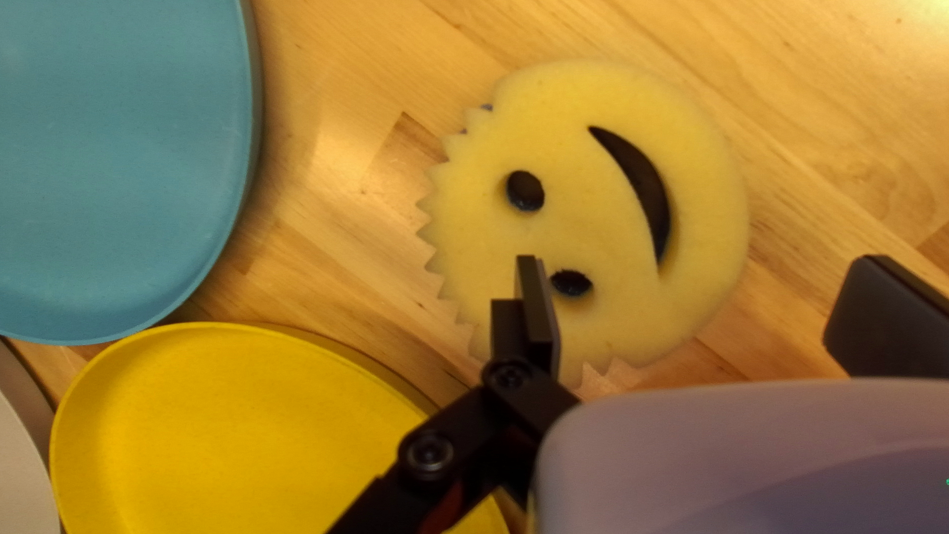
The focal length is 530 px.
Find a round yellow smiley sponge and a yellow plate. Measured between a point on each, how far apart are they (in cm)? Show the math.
Round yellow smiley sponge: pixel (650, 293), depth ~ 16.5 cm
Yellow plate: pixel (229, 429), depth ~ 27.0 cm
Offset in the image plane ~ 19.5 cm
Depth offset = 27.0 - 16.5 = 10.5 cm
Total distance = sqrt(offset in the image plane**2 + depth offset**2) = sqrt(19.5**2 + 10.5**2) = 22.1 cm
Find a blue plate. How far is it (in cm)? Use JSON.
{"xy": [130, 80], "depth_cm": 21.5}
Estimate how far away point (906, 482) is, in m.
0.06
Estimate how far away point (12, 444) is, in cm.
30.8
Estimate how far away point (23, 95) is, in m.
0.23
